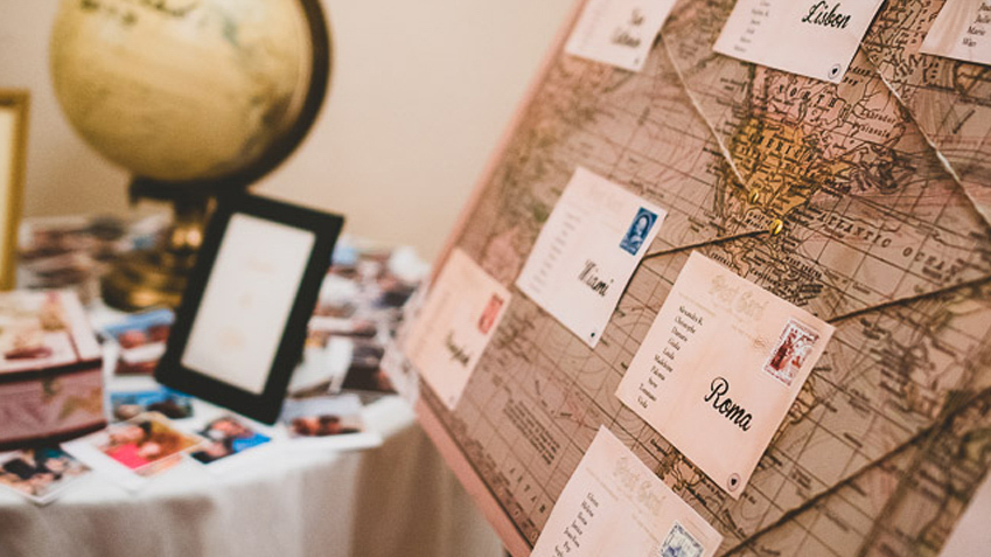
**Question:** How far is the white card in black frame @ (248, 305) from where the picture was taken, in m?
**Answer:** Approx. 0.818 m.

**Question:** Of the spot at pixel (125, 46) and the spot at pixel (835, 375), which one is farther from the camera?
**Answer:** The spot at pixel (125, 46).

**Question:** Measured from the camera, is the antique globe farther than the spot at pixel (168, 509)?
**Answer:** Yep.

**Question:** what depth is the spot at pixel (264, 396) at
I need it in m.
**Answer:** Approx. 0.787 m.

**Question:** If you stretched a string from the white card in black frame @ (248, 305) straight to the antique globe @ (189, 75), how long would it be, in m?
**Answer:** Approx. 0.205 m.

